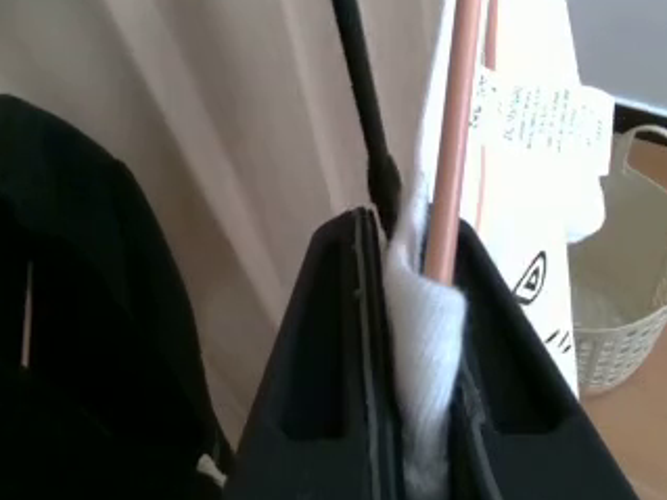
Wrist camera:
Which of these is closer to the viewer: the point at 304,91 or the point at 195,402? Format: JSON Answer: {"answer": "point at 195,402"}
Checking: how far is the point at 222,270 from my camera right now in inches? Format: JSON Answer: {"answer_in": 38.7}
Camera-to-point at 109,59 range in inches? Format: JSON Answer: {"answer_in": 28.1}
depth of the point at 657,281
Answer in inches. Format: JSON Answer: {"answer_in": 51.1}
